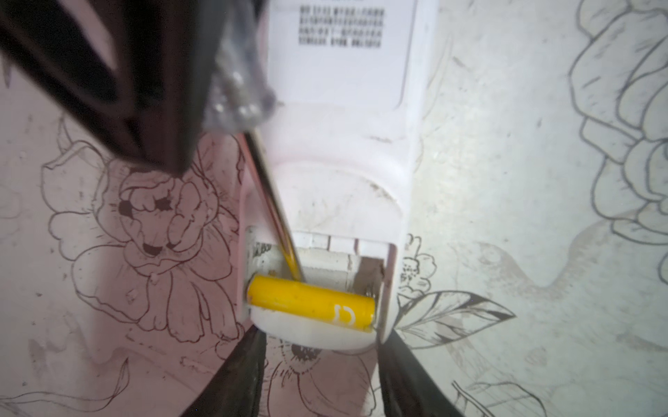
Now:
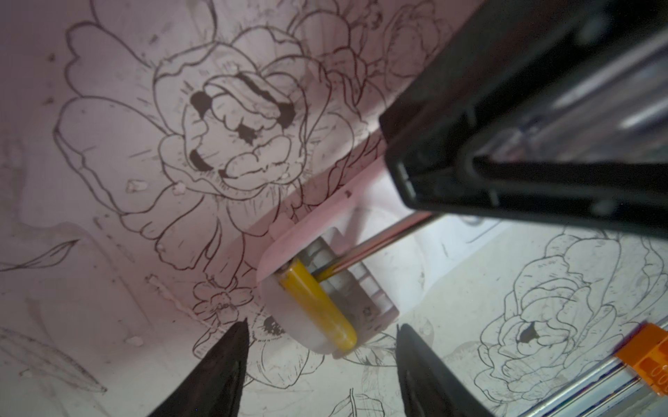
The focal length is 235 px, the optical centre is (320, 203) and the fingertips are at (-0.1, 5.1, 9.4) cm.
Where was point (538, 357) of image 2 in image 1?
out of view
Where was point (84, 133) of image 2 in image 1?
[88, 282]
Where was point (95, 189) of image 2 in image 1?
[114, 315]
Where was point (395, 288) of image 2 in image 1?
[360, 225]
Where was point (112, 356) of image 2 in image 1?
out of view
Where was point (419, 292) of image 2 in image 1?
[392, 206]
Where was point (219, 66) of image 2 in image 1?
[118, 176]
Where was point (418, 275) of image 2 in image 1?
[370, 191]
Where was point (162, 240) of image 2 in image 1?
[170, 326]
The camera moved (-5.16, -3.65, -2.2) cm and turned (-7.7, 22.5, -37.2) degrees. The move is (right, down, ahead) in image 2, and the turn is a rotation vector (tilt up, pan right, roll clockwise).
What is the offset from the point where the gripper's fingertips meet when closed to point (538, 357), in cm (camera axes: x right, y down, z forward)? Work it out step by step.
In image 1: out of view, so can't triangulate
Depth: about 15.7 cm
Right of the camera: about 14.6 cm
Down from the camera: about 9.6 cm
From the fingertips = (right, down, depth) - fingertips = (14.6, 9.6, 15.7) - (-0.1, 5.1, 9.4) = (14.7, 4.5, 6.3) cm
Between the fingers? no
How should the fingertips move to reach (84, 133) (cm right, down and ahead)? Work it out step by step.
In image 1: (88, 282)
Lens distortion: small
Corrected for the turn = (88, 282) rotated by (7.7, -22.5, 37.2) degrees = (-231, -34)
Parallax in x = -231 - 84 = -315 px
Pixels from centre = -231 - 320 = -551 px
Depth = (focal length * move right - pixels from centre * move ahead) / parallax = (235 * (-5.16) - (-551) * (-2.2)) / (-315) = (-1212.6 - 1212.2) / (-315) = -2424.8 / (-315) = 7.7 cm
Right of the camera: about -7.7 cm
Down from the camera: about -2.1 cm
From the fingertips = (right, down, depth) - fingertips = (-7.7, -2.1, 7.7) - (-0.1, 5.1, 9.4) = (-7.6, -7.2, -1.7) cm
Between the fingers? no
